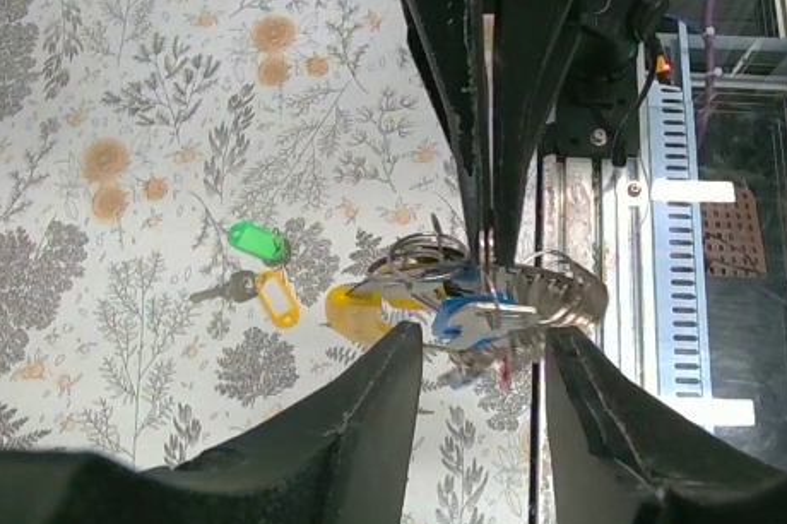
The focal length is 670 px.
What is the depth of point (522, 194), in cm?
16.8
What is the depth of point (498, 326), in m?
0.17
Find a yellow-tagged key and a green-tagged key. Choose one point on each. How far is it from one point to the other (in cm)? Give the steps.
Yellow-tagged key: pixel (276, 295), depth ≈ 52.0 cm
Green-tagged key: pixel (269, 245), depth ≈ 52.9 cm
Gap in the image plane ≈ 4.0 cm
Depth gap = 52.9 − 52.0 = 0.9 cm
Distance = √(gap in the image plane² + depth gap²) = √(4.0² + 0.9²) = 4.1 cm
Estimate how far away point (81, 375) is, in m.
0.50
